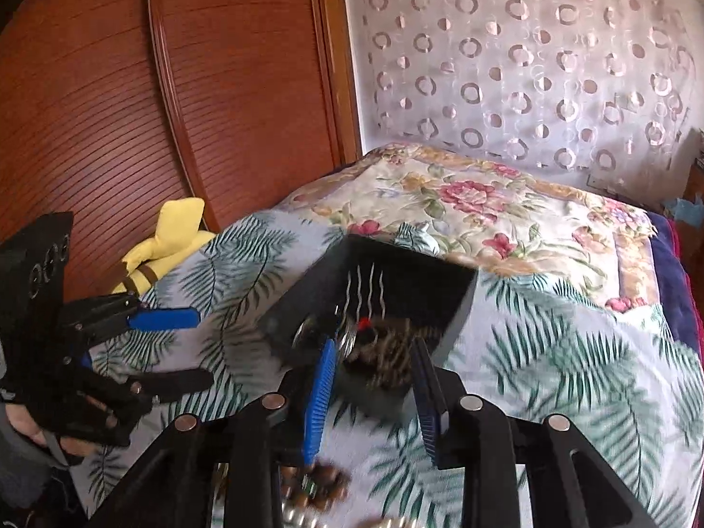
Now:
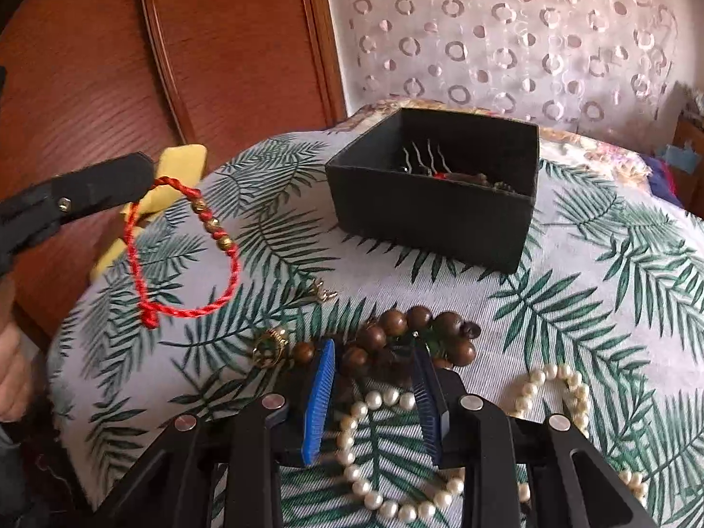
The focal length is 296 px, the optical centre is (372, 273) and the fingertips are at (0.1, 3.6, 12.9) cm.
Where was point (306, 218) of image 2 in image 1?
[256, 336]
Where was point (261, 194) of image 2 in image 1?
[229, 294]
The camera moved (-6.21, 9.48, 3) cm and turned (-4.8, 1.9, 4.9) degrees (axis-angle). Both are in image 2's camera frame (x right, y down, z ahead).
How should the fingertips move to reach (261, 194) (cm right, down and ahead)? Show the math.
Match in image 1: (229, 294)
Lens distortion: too large to triangulate
Depth ≈ 28.2 cm
Right of the camera ≈ -11.3 cm
Down from the camera ≈ -8.2 cm
From the fingertips = (right, down, depth) - fingertips = (-11.3, -8.2, 28.2) - (0.1, 3.6, 12.9) = (-11.4, -11.8, 15.3) cm
Between the fingers? no
